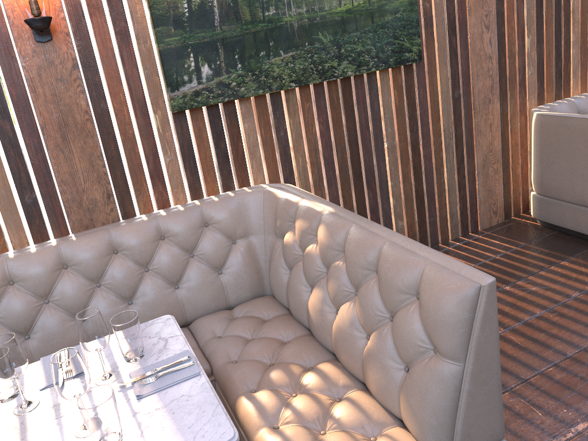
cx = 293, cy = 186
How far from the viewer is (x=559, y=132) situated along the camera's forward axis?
3.43m

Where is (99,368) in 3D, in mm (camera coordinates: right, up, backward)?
(-657, -617, -1717)

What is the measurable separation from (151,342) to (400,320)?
0.89 m

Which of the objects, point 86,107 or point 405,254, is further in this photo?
point 86,107

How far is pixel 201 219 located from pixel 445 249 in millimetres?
1885

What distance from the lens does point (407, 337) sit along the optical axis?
169 centimetres

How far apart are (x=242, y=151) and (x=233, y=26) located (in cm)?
69

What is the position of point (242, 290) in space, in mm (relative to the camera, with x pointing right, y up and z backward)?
(-278, -563, -2751)

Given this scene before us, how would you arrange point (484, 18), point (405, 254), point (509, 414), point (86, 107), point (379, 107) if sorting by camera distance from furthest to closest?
1. point (484, 18)
2. point (379, 107)
3. point (86, 107)
4. point (509, 414)
5. point (405, 254)

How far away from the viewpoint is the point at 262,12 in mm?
2777

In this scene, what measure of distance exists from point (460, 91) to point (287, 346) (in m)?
2.22

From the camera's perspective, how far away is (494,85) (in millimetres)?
3666

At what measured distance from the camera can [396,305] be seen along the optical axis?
5.83ft

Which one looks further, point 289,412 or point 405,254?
point 289,412

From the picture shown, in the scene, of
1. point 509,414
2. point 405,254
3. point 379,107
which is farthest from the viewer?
point 379,107

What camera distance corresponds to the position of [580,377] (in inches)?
89.0

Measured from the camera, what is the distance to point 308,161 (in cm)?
318

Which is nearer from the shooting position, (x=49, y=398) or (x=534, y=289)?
(x=49, y=398)

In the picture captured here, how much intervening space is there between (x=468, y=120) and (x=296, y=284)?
1.96 meters

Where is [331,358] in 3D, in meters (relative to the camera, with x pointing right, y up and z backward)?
(0.16, -0.76, -2.23)

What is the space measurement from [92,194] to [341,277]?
1402mm

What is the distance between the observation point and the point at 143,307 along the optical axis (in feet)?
8.39

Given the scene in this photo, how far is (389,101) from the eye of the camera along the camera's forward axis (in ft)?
10.9
